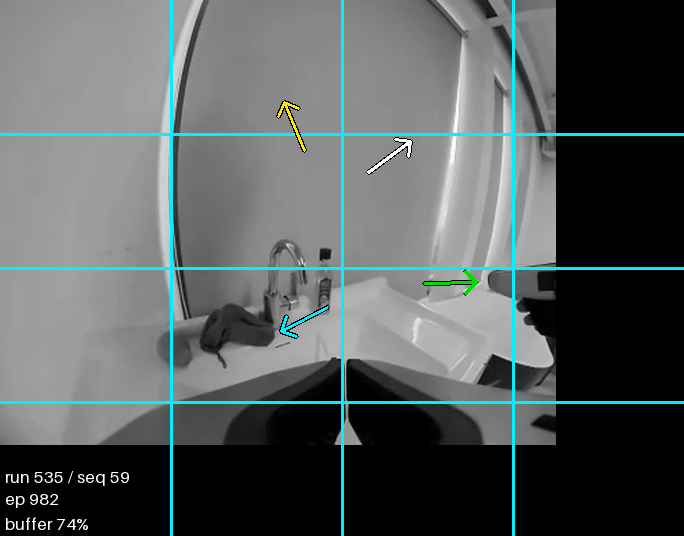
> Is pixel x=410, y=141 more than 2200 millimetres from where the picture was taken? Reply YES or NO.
NO
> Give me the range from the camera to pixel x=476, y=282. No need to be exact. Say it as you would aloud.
One thousand four hundred fifty-seven millimetres
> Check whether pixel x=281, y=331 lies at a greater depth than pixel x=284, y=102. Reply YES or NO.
NO
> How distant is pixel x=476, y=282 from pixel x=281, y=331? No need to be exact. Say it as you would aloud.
Two thousand two hundred twelve millimetres
